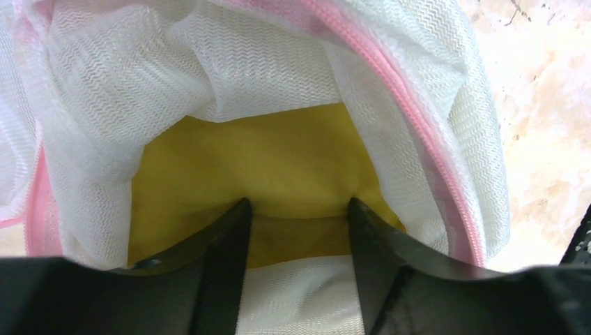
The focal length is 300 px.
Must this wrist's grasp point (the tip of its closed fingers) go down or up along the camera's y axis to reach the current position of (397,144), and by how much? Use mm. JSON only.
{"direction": "up", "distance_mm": 27}

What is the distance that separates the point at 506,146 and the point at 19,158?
252 millimetres

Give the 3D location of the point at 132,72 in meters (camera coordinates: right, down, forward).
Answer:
(-0.049, -0.028, 0.087)

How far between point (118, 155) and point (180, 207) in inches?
1.57

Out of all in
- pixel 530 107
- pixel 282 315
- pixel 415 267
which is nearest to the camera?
pixel 415 267

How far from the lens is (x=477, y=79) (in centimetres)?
10.1

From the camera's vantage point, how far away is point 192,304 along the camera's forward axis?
2.68 inches

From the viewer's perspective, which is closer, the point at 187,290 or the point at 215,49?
the point at 187,290

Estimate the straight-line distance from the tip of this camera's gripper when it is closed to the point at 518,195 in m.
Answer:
0.13

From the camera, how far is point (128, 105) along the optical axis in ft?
0.30

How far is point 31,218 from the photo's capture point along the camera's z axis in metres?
0.12

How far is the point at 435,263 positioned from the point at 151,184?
0.11 meters

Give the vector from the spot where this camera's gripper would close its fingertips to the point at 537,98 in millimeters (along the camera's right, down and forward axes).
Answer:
(127, -56, 11)

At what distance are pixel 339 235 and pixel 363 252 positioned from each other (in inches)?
1.15

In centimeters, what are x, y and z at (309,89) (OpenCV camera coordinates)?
(0.3, -2.5, 9.9)

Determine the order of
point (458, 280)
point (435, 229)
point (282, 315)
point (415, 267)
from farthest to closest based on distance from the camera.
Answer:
1. point (282, 315)
2. point (435, 229)
3. point (415, 267)
4. point (458, 280)

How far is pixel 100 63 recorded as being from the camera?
8.4 centimetres

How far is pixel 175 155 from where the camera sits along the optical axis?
4.91 inches

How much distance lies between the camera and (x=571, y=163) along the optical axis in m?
0.17

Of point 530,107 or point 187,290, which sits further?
point 530,107

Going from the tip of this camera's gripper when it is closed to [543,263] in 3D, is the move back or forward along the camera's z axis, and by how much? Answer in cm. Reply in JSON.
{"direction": "forward", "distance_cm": 4.4}

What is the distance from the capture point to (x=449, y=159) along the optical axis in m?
0.09

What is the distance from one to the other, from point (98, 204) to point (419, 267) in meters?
0.10

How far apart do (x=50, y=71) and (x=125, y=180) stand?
4.0 centimetres

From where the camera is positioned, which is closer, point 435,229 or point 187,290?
point 187,290

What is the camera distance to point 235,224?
0.11 meters

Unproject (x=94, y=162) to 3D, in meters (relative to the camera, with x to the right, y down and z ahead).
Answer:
(-0.067, -0.001, 0.097)
